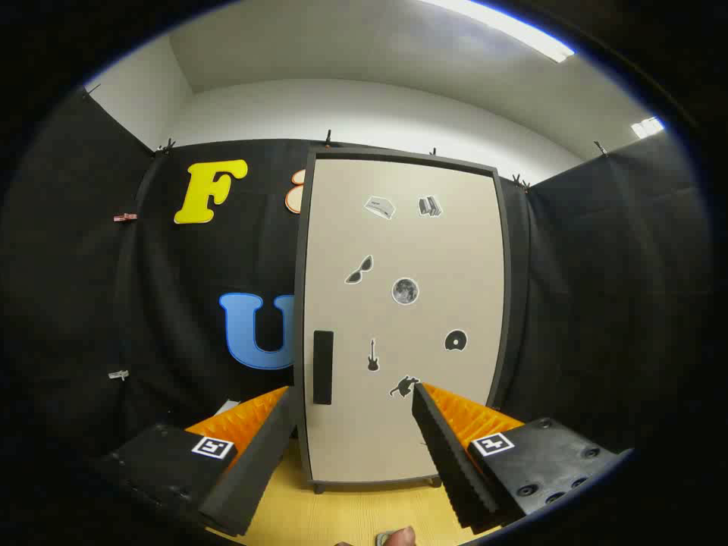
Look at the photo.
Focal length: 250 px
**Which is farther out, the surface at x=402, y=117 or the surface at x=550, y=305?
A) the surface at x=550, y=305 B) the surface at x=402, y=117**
B)

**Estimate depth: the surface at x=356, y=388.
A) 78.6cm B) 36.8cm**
B)

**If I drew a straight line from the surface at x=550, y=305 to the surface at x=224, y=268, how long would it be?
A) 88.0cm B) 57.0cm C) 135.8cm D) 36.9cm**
C)

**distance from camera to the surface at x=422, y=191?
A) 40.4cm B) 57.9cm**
A)

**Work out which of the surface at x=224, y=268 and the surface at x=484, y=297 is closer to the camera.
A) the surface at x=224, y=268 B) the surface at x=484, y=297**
B)

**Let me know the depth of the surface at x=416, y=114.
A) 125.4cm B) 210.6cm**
A)

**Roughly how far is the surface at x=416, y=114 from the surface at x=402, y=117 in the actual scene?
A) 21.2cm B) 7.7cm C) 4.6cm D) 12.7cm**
D)

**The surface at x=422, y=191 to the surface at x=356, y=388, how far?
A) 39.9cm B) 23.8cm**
A)

